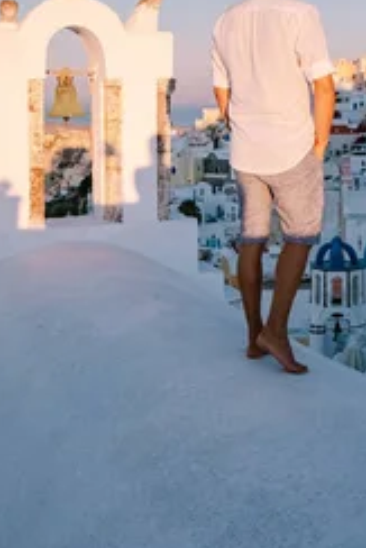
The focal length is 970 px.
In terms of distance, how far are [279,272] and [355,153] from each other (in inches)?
1844

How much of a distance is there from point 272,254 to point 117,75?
79.0 ft

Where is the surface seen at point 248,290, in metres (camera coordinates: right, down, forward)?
(0.24, 0.06, 3.56)

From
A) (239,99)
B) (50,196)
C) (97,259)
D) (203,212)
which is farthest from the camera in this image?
(203,212)

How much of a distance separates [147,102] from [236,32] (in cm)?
276

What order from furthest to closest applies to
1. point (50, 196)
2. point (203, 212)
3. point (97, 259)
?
1. point (203, 212)
2. point (50, 196)
3. point (97, 259)

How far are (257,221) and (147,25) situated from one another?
2.79 m

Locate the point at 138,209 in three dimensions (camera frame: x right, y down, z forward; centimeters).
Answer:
(-28, -40, 607)

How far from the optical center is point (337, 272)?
60.5ft

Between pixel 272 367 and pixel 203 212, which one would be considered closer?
pixel 272 367

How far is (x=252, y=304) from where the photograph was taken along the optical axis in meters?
3.57

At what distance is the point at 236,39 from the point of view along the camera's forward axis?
3.32m

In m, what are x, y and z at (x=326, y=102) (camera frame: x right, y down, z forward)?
(0.49, -0.58, 3.24)

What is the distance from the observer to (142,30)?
5.92m

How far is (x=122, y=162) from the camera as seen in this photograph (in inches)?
237

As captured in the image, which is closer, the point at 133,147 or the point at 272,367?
the point at 272,367

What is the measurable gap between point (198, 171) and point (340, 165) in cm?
1287

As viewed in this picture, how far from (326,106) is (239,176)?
455 millimetres

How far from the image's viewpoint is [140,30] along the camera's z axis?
233 inches

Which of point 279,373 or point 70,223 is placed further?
point 70,223

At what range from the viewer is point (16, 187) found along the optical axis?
587cm

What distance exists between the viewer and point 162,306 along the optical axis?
14.4 ft

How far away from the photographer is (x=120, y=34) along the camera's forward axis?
587 cm
